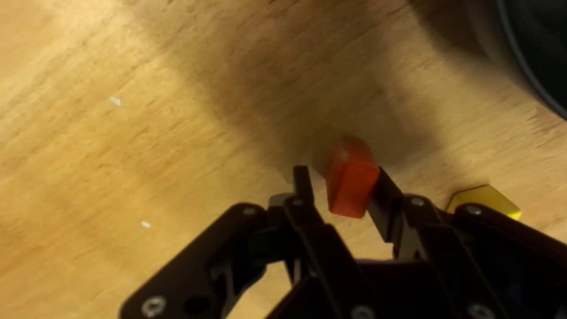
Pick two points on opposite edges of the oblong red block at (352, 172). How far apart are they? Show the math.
Actual span ≈ 4.0 cm
Endpoints: (343, 216), (360, 140)
Span in the image = √((360 − 343)² + (216 − 140)²) = 78 px
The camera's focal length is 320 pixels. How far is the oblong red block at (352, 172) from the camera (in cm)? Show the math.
Depth = focal length × actual span ÷ span in the image = 320 × 4.0 ÷ 78 = 16.4 cm
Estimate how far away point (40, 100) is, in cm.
15.7
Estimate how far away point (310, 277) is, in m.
0.087
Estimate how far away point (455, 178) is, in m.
0.185
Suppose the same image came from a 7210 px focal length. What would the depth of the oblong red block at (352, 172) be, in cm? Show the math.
Depth = focal length × actual span ÷ span in the image = 7210 × 4.0 ÷ 78 = 369.7 cm
